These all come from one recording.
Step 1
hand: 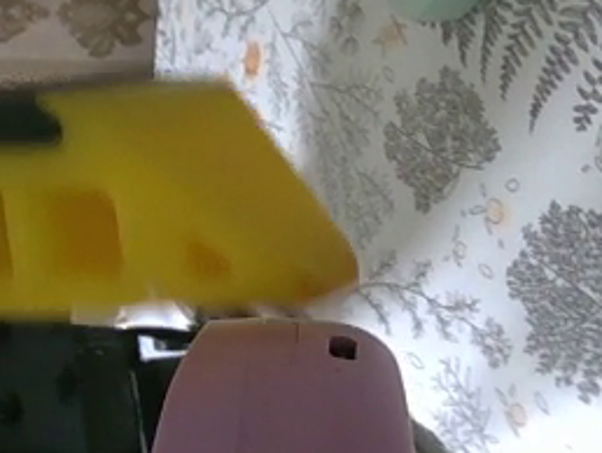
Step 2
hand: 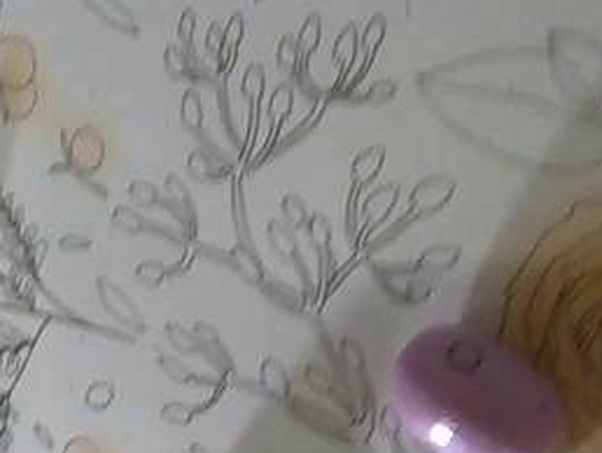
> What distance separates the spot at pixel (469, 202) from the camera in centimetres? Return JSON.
{"answer_cm": 11.9}
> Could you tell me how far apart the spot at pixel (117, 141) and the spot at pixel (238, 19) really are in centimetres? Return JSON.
{"answer_cm": 2.9}
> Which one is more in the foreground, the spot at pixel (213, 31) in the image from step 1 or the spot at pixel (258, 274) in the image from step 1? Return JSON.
{"answer": "spot at pixel (258, 274) in the image from step 1"}
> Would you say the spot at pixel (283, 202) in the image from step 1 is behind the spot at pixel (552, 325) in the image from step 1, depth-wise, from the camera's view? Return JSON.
{"answer": false}
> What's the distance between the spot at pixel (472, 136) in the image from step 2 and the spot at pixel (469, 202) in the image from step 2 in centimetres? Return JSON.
{"answer_cm": 0.8}
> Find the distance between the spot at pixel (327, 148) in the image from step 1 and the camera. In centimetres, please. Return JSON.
{"answer_cm": 44.0}
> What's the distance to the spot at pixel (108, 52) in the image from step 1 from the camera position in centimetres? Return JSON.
{"answer_cm": 74.0}
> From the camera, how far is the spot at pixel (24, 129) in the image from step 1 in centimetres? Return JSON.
{"answer_cm": 10.2}
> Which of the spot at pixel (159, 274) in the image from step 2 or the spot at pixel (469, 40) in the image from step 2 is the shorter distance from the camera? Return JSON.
{"answer": "spot at pixel (469, 40) in the image from step 2"}
